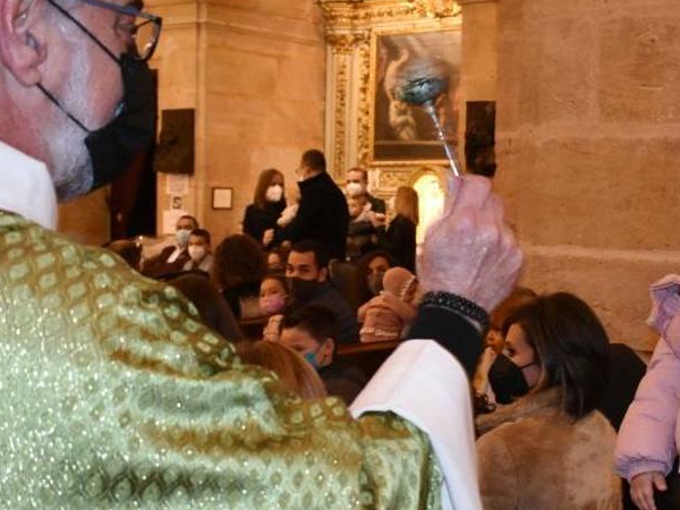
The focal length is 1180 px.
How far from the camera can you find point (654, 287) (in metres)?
2.37

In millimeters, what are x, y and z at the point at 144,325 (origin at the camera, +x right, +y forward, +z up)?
(-188, 1169, -69)

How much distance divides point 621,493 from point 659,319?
31.3 inches

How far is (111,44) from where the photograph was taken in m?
1.43

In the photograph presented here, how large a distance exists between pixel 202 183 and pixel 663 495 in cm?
1019

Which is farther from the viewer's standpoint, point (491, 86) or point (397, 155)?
point (397, 155)

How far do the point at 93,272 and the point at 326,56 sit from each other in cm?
1241

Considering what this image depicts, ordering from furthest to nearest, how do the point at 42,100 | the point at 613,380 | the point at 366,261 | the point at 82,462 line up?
the point at 366,261 > the point at 613,380 > the point at 42,100 > the point at 82,462

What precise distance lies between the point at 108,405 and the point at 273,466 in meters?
0.16

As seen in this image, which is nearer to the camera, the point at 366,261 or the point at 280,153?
the point at 366,261

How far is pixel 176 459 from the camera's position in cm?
112

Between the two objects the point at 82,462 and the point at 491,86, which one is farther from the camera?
the point at 491,86

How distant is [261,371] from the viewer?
4.01 feet

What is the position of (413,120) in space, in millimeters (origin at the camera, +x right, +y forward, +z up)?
(799, 12841, 1458)

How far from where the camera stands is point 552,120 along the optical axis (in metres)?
4.20

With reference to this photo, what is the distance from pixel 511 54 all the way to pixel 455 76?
7.59m

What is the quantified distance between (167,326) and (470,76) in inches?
320

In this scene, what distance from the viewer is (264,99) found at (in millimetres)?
12580

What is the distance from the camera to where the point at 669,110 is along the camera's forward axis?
3960 mm

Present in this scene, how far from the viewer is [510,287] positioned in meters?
1.46

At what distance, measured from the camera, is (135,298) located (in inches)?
46.5

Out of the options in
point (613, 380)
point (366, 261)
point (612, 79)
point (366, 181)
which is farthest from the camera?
point (366, 181)

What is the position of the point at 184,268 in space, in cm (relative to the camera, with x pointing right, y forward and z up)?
(-106, 832, -9)
